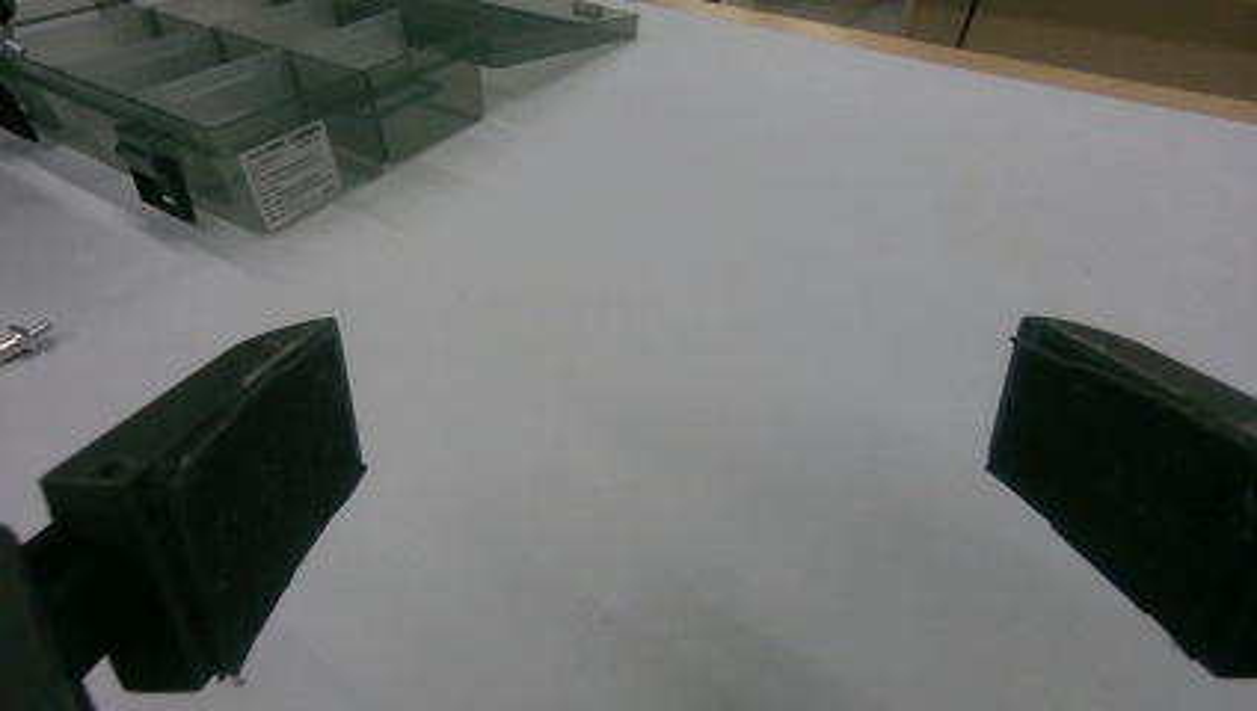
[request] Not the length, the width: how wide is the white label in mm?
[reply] 32mm
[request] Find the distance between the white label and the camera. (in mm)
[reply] 227mm
